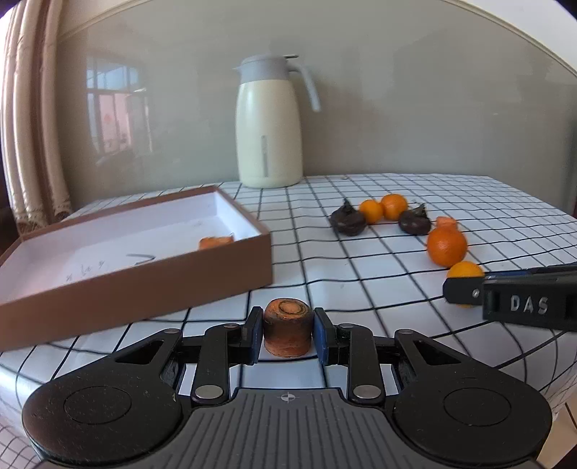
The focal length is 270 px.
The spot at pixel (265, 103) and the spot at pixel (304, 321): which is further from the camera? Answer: the spot at pixel (265, 103)
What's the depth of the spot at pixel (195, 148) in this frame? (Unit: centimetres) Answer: 58.5 cm
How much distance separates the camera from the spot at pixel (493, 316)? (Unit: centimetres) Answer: 9.5 cm
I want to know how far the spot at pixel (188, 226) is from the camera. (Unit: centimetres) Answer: 35.0 cm
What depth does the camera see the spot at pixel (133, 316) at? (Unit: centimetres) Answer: 17.9 cm
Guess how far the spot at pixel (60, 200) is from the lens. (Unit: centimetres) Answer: 53.0 cm
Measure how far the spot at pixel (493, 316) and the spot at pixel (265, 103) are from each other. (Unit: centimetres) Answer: 48.3 cm
